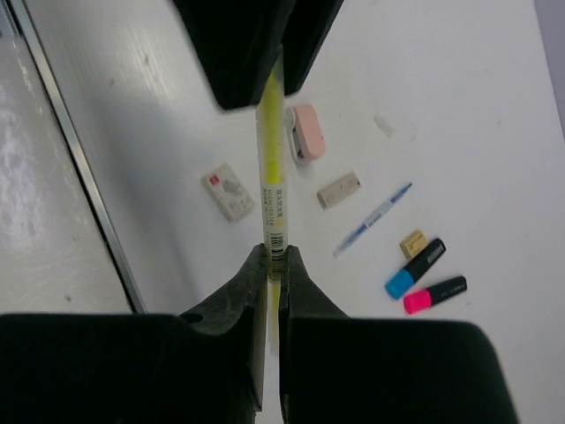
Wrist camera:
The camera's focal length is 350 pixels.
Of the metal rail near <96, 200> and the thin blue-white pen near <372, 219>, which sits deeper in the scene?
thin blue-white pen
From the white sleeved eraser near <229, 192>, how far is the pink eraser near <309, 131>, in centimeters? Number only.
10.7
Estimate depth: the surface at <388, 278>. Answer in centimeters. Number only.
45.1
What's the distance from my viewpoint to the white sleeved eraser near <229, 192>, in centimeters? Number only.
36.1
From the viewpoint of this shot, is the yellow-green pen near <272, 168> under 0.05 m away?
No
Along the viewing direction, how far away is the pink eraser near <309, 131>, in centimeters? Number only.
37.2
